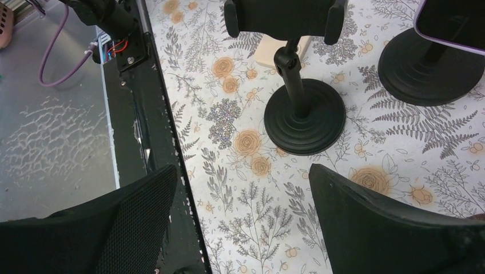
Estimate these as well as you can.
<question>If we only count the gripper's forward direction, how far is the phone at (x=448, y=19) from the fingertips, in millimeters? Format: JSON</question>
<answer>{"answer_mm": 96}</answer>
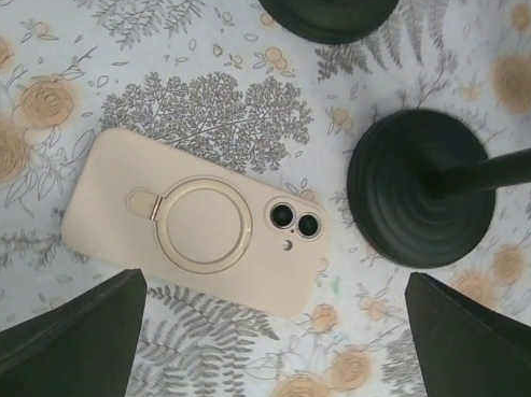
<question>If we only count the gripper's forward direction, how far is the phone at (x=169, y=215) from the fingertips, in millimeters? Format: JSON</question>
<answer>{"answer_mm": 98}</answer>
